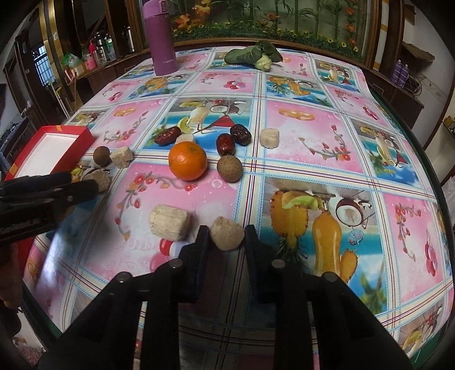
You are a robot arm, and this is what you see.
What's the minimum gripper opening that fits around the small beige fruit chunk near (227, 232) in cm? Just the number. 2.4
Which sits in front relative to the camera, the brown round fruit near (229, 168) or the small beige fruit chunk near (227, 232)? small beige fruit chunk
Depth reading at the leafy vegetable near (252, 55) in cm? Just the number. 31.7
